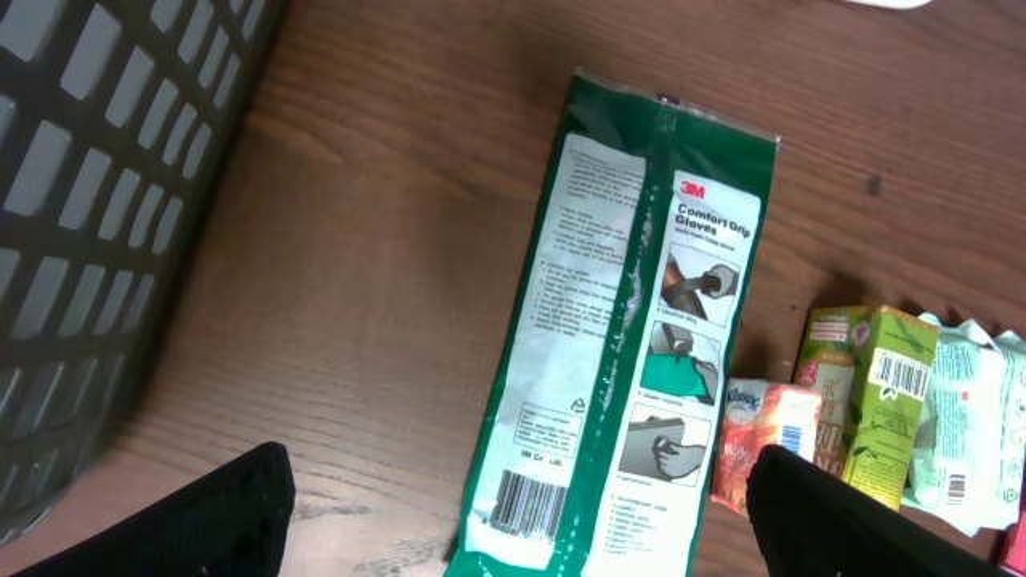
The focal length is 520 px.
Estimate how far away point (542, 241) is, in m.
0.300
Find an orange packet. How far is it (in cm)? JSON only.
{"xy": [771, 411], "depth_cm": 27.2}
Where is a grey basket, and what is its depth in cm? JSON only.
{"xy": [130, 71], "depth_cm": 16.7}
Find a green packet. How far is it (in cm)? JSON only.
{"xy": [593, 459], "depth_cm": 28.5}
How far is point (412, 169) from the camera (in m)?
0.301
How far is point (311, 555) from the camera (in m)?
0.276
